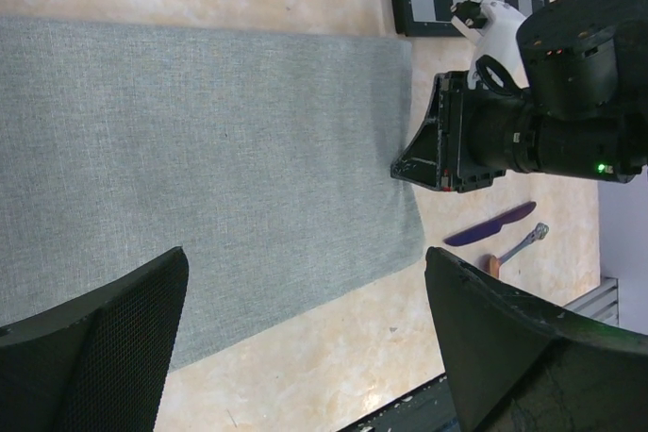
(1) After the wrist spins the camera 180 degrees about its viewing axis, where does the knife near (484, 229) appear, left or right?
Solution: Left
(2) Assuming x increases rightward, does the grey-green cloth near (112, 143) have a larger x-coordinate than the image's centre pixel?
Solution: No
